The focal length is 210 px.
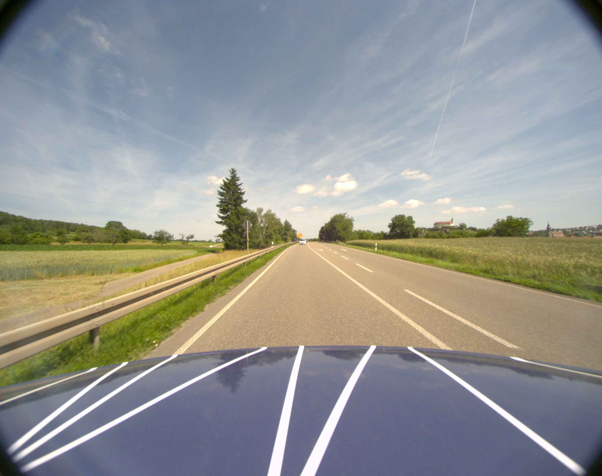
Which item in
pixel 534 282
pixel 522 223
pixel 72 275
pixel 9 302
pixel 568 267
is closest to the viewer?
pixel 534 282

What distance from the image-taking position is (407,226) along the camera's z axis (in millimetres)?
65872

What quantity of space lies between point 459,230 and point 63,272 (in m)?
90.7

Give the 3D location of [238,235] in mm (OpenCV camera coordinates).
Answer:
(-14007, -1134, 46438)

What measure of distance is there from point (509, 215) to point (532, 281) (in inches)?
3039

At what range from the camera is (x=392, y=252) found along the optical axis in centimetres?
2206

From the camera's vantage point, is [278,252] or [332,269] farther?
[278,252]

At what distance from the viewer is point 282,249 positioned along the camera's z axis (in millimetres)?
31389

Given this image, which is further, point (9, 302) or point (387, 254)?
point (387, 254)

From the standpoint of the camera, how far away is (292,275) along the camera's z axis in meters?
9.44

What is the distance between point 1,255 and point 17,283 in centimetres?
2224

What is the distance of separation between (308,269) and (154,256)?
26.1 metres

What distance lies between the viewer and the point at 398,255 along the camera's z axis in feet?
60.5

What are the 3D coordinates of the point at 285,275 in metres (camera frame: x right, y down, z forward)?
(-0.76, 1.61, 9.70)

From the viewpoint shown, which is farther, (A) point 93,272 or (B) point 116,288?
(A) point 93,272

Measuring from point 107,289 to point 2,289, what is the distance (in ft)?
29.1

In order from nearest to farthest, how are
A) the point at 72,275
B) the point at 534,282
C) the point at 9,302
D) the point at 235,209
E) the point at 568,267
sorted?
the point at 534,282 < the point at 568,267 < the point at 9,302 < the point at 72,275 < the point at 235,209

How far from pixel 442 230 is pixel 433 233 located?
2.89 metres

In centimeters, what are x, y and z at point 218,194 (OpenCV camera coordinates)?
(-2073, -1145, 5253)

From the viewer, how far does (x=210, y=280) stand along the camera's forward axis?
6.22m

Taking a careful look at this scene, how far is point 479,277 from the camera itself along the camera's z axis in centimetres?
857

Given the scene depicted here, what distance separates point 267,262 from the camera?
1456 centimetres

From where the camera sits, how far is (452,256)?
14321 mm
